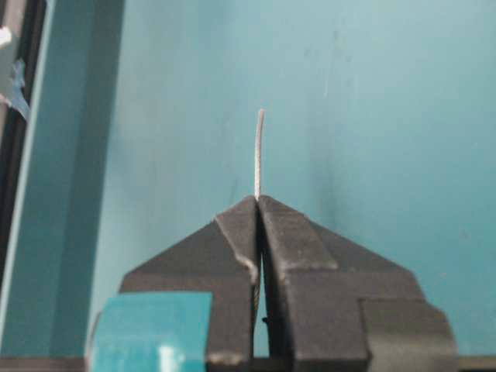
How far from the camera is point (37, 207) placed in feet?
0.700

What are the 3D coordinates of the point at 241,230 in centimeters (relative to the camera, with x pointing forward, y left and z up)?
(11.0, 0.1, -0.8)

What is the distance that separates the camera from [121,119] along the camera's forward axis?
0.740 ft

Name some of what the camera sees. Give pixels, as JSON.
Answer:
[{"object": "wire", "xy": [259, 151]}]

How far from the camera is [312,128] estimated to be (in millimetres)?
226

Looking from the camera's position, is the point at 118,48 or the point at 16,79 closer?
the point at 16,79

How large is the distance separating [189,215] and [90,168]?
0.048 m

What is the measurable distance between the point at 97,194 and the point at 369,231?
0.117m

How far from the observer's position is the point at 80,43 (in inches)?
9.28

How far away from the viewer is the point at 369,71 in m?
0.234

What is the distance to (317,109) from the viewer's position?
228 mm

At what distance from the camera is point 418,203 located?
21.6 cm

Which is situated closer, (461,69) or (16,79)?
(16,79)

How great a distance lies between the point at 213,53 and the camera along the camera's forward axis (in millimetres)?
235

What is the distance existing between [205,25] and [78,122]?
0.247ft

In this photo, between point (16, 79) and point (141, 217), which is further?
point (141, 217)

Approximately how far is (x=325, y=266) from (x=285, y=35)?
0.578 ft

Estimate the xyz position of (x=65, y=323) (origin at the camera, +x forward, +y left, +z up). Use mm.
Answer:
(200, 71, -52)
